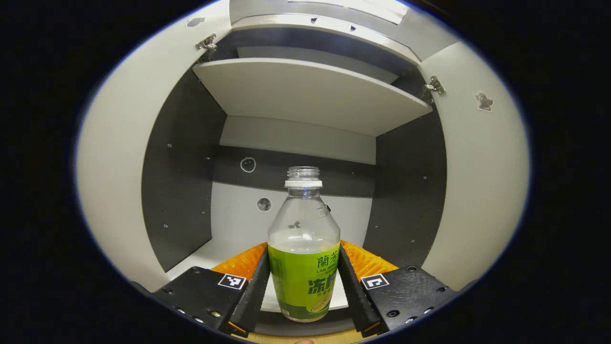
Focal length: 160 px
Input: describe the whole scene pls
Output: A wrist or hand-held fisheye camera looks into an open cabinet with white doors, dark side panels and a white shelf. In front of it, two black jaws with orange parts and small black-and-white markers are on either side of a clear, capless bottle with a green label.
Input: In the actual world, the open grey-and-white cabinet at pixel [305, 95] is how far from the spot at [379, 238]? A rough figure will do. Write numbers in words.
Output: forty-four centimetres
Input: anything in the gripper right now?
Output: Yes, a clear plastic bottle with a green label is between the jaws.
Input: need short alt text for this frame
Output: Fisheye view of a gripper with a green-labeled bottle in front of an open cabinet.
